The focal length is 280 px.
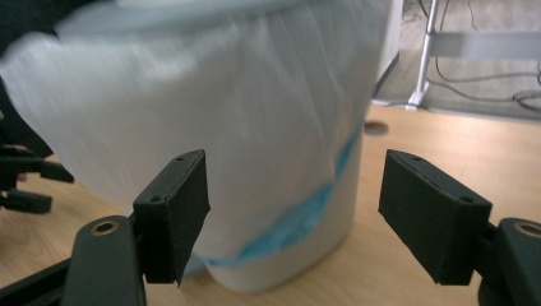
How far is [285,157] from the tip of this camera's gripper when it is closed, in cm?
4.8

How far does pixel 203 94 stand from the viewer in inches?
4.95

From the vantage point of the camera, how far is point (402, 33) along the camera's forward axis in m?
2.874

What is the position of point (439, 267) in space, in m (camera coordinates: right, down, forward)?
(0.045, 0.030, 0.073)

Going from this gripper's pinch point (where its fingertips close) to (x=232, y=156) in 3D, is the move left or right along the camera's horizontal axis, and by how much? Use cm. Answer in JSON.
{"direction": "left", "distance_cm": 2.9}

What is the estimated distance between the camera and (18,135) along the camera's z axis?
1.060 meters

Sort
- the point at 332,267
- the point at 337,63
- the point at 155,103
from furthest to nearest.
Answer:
the point at 332,267
the point at 337,63
the point at 155,103

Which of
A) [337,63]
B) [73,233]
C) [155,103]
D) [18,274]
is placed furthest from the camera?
[73,233]

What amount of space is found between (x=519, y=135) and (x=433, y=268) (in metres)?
0.453

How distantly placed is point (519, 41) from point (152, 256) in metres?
1.943

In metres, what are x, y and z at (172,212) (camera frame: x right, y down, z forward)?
(-0.024, 0.015, 0.070)

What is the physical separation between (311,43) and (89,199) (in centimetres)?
43.2

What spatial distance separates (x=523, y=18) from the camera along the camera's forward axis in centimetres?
261.2

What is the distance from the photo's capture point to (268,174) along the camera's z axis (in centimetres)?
16.4

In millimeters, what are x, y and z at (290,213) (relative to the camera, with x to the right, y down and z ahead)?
(15, 44, 203)

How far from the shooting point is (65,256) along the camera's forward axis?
0.337 m

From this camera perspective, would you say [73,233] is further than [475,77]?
No

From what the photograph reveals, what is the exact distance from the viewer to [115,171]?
0.156 meters

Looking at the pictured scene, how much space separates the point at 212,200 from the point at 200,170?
0.266ft

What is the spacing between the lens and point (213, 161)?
0.149 metres

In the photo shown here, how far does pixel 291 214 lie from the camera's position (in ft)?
0.668

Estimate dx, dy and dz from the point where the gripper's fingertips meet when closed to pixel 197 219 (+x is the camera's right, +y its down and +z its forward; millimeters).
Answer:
(-32, 13, -25)

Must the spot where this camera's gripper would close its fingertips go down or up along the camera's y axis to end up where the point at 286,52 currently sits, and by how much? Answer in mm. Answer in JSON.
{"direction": "up", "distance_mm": 56}

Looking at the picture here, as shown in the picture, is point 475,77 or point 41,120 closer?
point 41,120

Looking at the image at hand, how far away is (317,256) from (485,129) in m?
0.348

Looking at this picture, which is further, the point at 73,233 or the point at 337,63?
the point at 73,233

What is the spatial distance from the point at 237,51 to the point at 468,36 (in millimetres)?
1842
